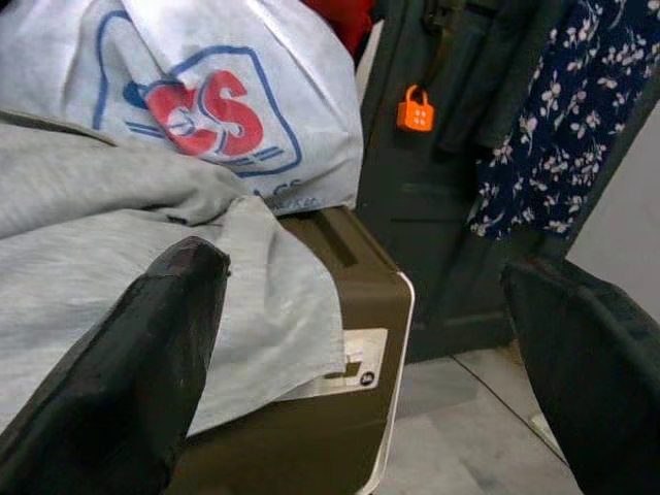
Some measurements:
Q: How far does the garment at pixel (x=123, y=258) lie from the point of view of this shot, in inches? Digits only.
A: 8.6
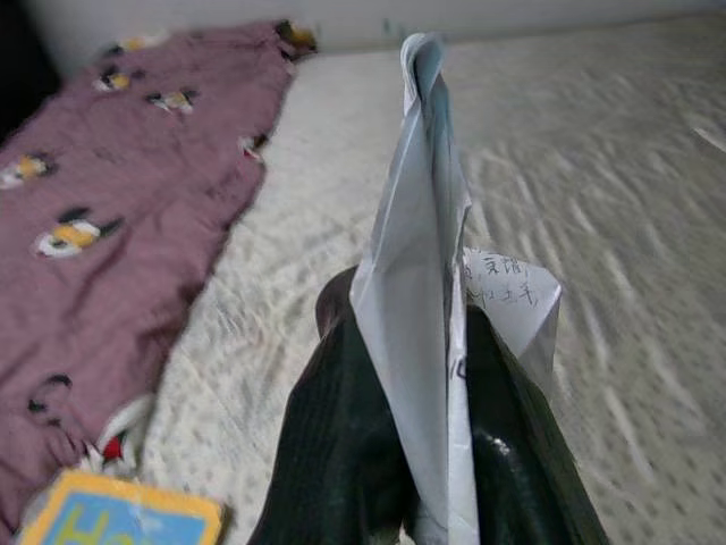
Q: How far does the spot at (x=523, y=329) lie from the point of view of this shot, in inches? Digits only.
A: 4.2
